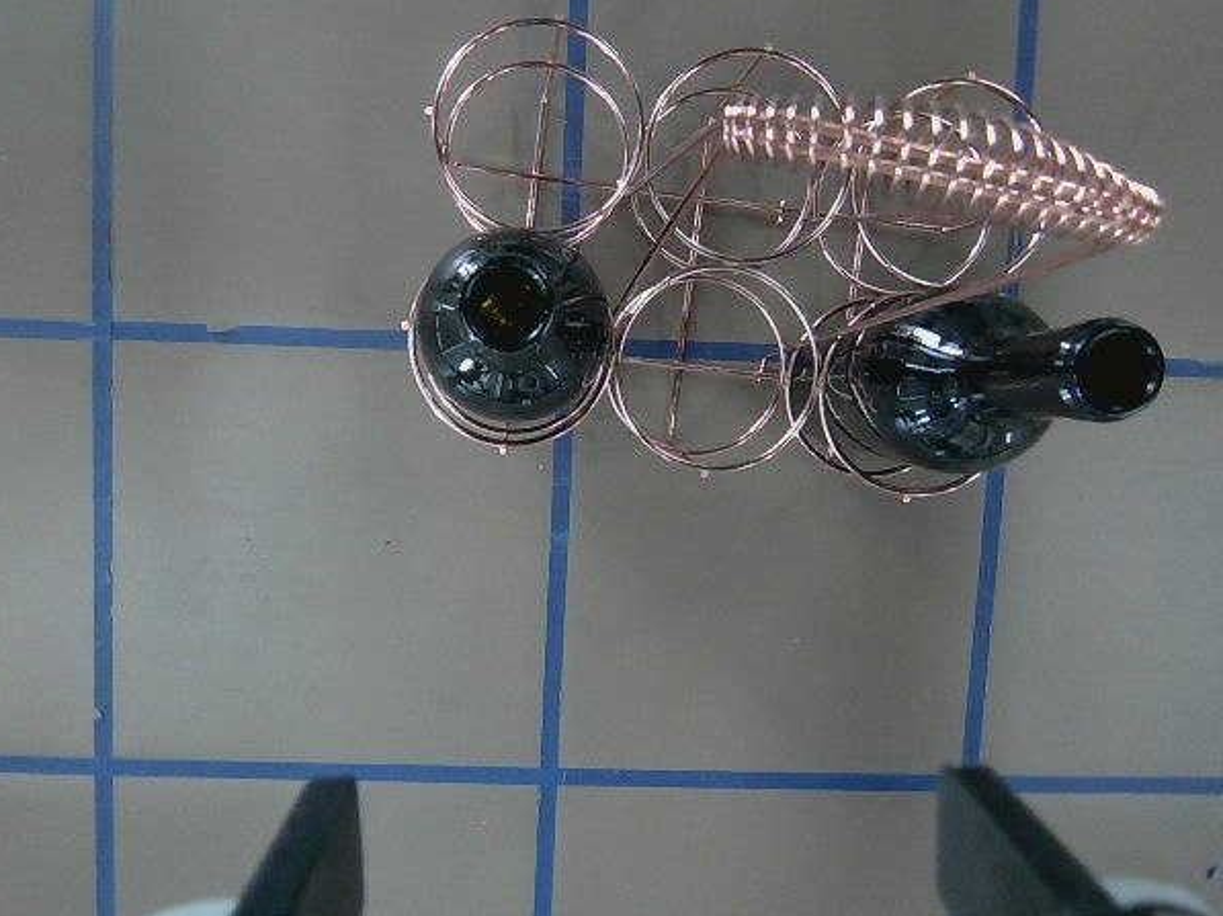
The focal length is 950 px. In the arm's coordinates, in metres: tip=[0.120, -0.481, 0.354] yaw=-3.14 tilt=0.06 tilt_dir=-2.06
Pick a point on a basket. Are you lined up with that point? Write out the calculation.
Basket: at (937, 154)
Going straight down, the gripper lands at: (579, 519)
Gap right in the image: about 0.060 m
Gap up in the image: about 0.113 m
Image right, in the arm's axes = (cos(yaw), sin(yaw)) = (cos(-3.14), sin(-3.14)) = (-1.000, -0.002)
Image up, in the arm's axes = (-sin(yaw), cos(yaw)) = (0.002, -1.000)
Move = gap right * image right + gap up * image up = 0.060 * (-1.000, -0.002) + 0.113 * (0.002, -1.000) = (-0.060, -0.113) m
New position = tip + move = (0.120, -0.481) + (-0.060, -0.113) = (0.060, -0.594) m
Length of the move = sqrt((-0.060)^2 + (-0.113)^2) = 0.128 m
Lined up (within 0.02 m)? 0.128 >= 0.02, so no
